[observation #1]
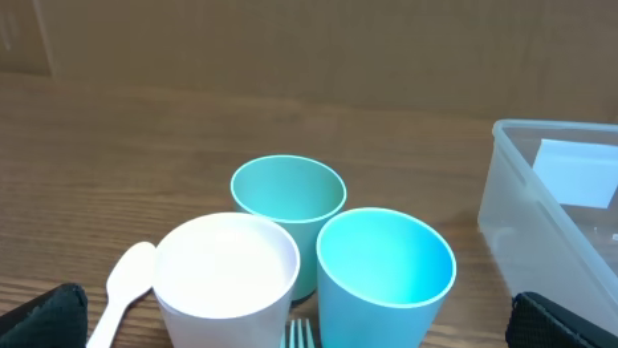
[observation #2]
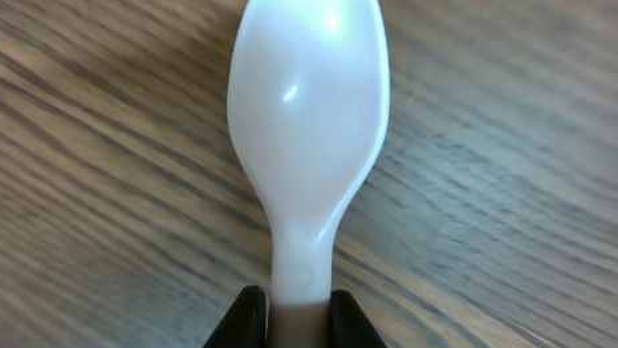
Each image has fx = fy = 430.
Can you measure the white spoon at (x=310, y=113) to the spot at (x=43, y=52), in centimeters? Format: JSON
{"value_cm": 9.3}
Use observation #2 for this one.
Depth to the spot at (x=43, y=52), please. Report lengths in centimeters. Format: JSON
{"value_cm": 13.0}
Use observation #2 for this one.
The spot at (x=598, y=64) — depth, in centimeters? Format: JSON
{"value_cm": 12.7}
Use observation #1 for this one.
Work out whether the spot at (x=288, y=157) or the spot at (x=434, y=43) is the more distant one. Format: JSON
{"value": "spot at (x=434, y=43)"}
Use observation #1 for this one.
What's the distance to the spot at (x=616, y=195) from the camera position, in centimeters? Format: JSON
{"value_cm": 38.5}
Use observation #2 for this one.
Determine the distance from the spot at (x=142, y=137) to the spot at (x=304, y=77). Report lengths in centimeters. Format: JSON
{"value_cm": 6.2}
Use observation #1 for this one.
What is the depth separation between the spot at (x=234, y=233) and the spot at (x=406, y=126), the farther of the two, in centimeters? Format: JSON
{"value_cm": 31.5}
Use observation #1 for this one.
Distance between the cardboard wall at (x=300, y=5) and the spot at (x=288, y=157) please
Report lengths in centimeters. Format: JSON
{"value_cm": 31.0}
